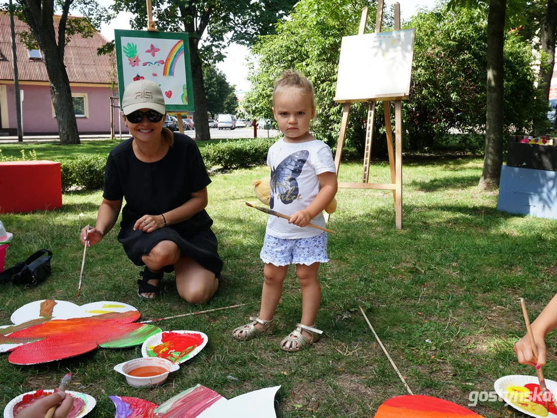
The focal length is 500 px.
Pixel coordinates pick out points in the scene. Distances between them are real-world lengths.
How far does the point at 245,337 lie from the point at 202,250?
2.20ft

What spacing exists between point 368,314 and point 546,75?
11255mm

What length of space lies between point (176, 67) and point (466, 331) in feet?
12.3

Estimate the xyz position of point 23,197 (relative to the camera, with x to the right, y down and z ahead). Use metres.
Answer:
(-2.61, -0.12, 5.12)

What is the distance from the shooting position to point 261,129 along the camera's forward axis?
35863 millimetres

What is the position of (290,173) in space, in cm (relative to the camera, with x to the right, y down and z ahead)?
(5, -16, 227)

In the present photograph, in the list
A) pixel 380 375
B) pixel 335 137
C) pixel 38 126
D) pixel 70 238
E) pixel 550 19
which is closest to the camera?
pixel 380 375

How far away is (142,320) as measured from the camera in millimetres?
2554

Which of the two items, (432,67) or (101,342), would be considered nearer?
(101,342)

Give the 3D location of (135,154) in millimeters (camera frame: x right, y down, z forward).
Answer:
(-800, -303, 2803)

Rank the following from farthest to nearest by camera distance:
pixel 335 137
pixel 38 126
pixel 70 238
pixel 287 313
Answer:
pixel 38 126 → pixel 335 137 → pixel 70 238 → pixel 287 313

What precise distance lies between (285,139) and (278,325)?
920mm

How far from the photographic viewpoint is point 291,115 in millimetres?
2190

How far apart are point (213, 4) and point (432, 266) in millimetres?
13066

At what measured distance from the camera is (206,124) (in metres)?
15.2

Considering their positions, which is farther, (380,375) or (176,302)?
(176,302)

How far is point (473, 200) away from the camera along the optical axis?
5449mm

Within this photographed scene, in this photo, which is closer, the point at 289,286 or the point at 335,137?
the point at 289,286

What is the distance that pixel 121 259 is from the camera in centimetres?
359

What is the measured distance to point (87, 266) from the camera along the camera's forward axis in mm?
3437

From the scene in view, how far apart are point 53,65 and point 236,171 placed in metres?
6.63

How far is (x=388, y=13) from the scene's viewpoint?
23.0 metres

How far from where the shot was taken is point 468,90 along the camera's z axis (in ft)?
29.0
